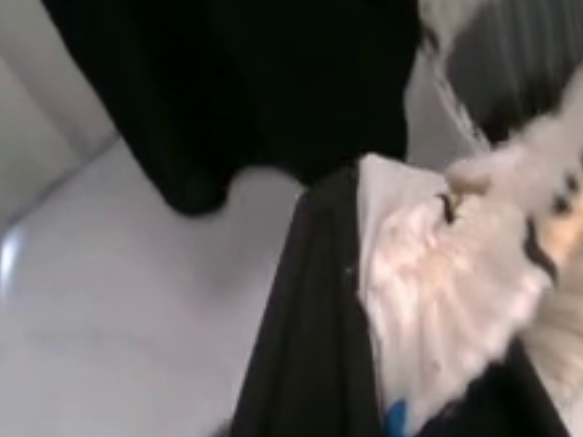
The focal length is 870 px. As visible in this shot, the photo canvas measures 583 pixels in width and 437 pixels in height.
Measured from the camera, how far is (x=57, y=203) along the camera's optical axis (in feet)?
4.922

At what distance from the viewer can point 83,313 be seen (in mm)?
1340

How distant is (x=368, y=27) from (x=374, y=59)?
37 mm

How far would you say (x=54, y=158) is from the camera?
4.889 ft

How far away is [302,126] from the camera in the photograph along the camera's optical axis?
2.571ft

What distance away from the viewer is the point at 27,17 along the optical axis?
4.321 ft

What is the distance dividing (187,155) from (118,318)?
0.526 m

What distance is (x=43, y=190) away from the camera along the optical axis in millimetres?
1504

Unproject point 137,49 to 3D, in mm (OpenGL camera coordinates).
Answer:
(-132, 145, -748)

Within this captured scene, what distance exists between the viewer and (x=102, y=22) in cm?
73.4

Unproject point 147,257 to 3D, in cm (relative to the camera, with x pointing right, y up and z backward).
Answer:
(-22.5, -6.1, -136.9)

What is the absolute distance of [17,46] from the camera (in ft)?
4.365

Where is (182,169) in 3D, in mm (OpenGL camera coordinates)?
(-109, 49, -872)

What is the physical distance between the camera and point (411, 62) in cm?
72.8

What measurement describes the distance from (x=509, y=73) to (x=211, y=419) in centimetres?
60.3
